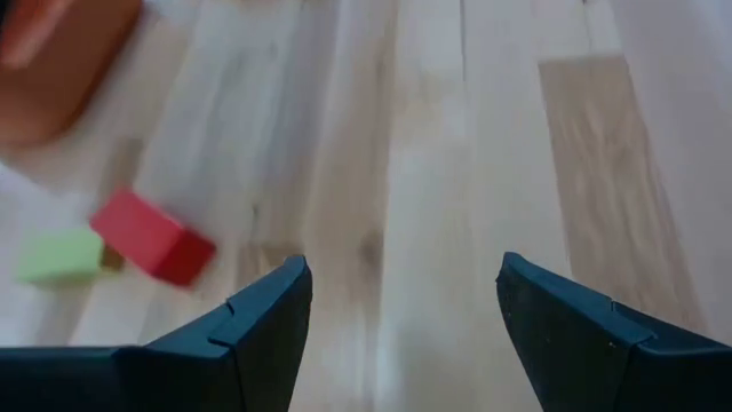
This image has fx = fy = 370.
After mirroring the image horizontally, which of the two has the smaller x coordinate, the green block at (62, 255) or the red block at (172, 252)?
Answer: the red block
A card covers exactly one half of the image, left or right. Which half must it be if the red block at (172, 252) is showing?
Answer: right
